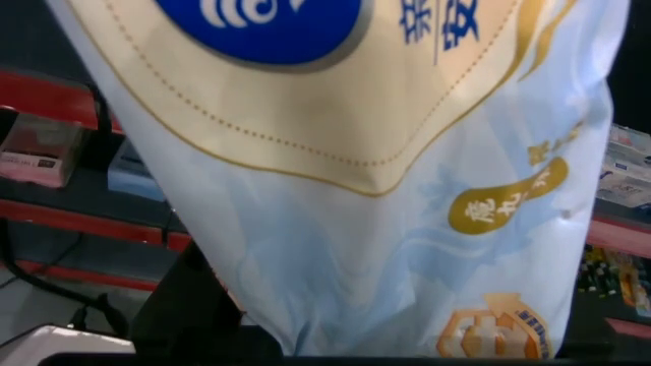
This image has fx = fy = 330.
Q: 0.3 m — is point 142,237 closer than that to the camera?
A: Nope
Q: How far back from the lens is point 105,303?
A: Around 0.999 m
Q: Along the viewing direction, how far away is point 96,180?
A: Around 0.689 m
Q: how far away is point 112,259 from the camera in this shot
A: Around 0.991 m
Q: More than 0.43 m between the camera and point 76,225?
A: Yep
Q: What depth would a depth sensor at the camera report for point 103,324?
A: Around 0.982 m
Q: How long would a straight line from point 142,237 to point 96,180 be?
A: Around 0.153 m
